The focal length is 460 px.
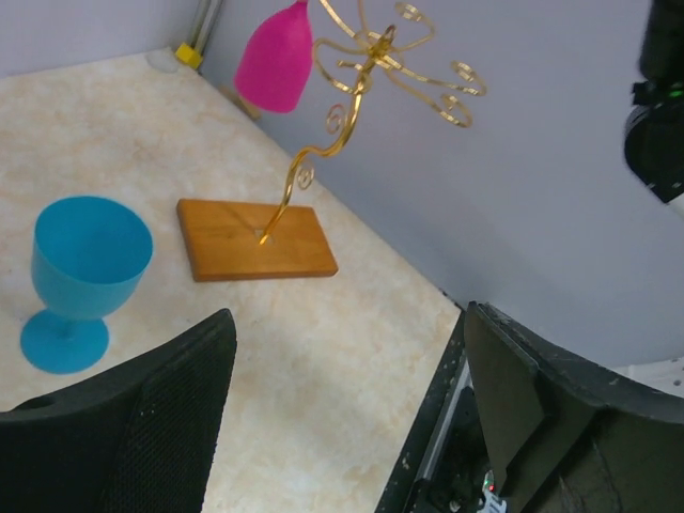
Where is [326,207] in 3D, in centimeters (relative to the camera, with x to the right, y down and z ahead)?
(-2.6, -8.3, 79.5)

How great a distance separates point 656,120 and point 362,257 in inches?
19.19

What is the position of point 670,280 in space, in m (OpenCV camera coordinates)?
(0.510, 0.037, 0.695)

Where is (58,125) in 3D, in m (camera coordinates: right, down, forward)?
(-0.368, -0.170, 0.605)

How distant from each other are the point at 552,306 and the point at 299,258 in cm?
46.6

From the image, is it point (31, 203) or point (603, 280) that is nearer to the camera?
point (31, 203)

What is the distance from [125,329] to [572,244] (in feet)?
2.167

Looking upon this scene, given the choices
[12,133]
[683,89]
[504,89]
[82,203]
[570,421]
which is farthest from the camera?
[504,89]

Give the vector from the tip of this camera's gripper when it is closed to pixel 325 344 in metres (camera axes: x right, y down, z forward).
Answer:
(-0.027, 0.099, 0.472)

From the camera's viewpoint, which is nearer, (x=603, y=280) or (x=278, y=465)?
(x=278, y=465)

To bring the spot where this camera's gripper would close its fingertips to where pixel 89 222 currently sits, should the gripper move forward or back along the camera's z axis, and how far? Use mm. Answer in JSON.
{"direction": "forward", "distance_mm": 237}

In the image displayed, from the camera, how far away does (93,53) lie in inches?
27.48

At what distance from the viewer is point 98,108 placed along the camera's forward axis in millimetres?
656

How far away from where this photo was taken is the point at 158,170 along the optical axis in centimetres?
64.7

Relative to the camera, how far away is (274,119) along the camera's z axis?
34.19 inches

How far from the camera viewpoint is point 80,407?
0.071 m

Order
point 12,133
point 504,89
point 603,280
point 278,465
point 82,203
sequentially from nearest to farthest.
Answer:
point 82,203 → point 278,465 → point 12,133 → point 504,89 → point 603,280

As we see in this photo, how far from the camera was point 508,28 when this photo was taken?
633mm

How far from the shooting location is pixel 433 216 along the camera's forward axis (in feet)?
2.714

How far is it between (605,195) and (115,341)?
684 mm

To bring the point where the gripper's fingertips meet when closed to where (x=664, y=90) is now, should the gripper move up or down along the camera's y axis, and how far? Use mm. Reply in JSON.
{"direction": "up", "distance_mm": 142}

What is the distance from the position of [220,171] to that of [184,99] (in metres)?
0.157

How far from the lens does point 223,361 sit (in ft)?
0.437

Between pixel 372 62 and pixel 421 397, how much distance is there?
17.66 inches

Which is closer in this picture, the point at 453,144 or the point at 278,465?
the point at 278,465

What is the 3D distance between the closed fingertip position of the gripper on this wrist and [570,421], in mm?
80

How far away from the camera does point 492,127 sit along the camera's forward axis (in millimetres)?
708
